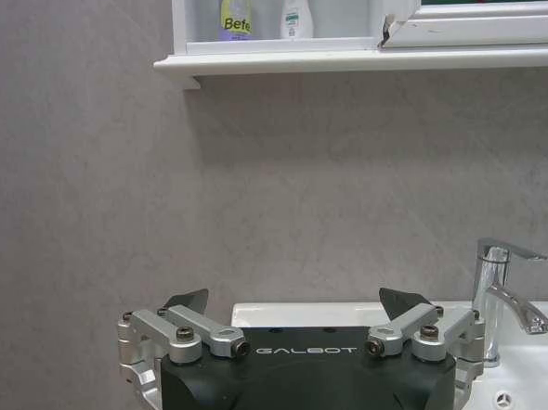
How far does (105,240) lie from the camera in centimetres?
63.0

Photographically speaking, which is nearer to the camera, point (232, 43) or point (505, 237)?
point (232, 43)

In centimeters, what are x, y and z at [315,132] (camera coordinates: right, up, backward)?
(6.6, 11.7, -59.1)

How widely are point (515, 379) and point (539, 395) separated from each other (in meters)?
0.032

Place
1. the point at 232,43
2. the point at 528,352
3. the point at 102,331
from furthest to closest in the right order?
the point at 102,331 > the point at 528,352 > the point at 232,43

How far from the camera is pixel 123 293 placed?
2.102 ft

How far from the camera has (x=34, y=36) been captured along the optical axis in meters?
0.593

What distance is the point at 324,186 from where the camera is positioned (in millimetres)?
601

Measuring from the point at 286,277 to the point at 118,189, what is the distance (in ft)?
1.056

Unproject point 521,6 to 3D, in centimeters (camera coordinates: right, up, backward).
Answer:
(30.7, 24.6, -45.4)

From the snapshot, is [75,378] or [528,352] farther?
[75,378]

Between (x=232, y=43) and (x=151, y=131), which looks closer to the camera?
(x=232, y=43)

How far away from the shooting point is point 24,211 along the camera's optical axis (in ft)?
2.066

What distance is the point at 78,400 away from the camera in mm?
671

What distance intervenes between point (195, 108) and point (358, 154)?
0.898 feet

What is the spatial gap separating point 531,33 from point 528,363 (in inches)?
18.37

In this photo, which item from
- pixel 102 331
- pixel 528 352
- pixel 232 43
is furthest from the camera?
pixel 102 331

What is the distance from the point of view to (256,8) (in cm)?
57.4

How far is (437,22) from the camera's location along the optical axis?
456mm

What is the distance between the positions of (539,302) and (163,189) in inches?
25.94

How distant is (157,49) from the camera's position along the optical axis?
587mm

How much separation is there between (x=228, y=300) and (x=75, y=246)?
283 mm

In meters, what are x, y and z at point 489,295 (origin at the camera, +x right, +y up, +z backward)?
(0.310, -0.131, -0.520)
